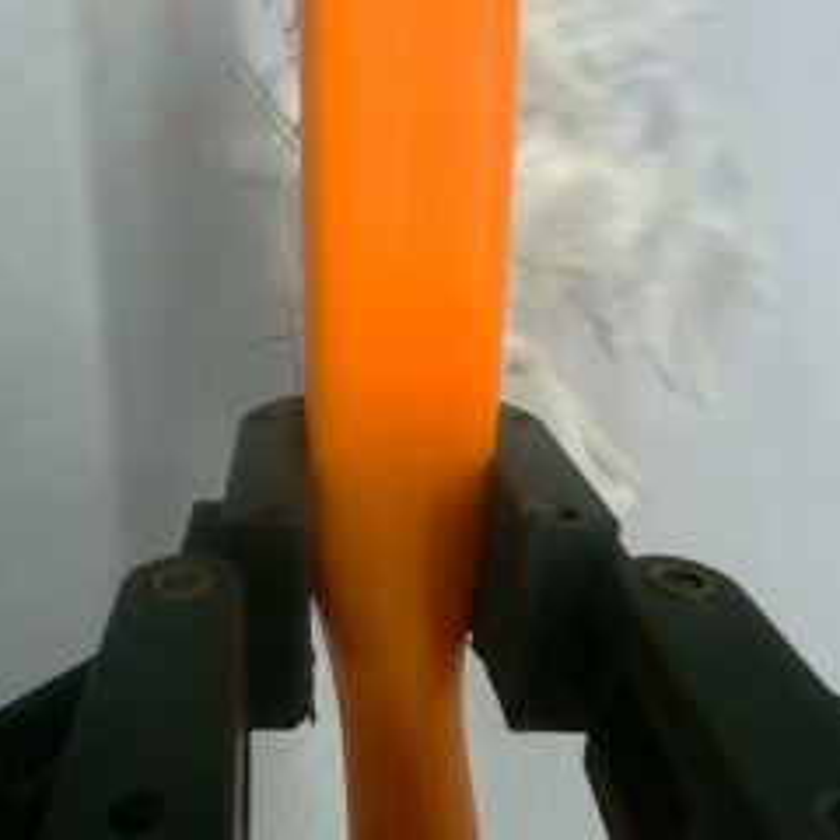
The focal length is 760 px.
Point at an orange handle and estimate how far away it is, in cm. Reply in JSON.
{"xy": [407, 61], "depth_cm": 7.6}
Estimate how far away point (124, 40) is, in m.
0.19
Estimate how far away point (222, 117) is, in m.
0.19
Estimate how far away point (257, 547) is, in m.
0.08
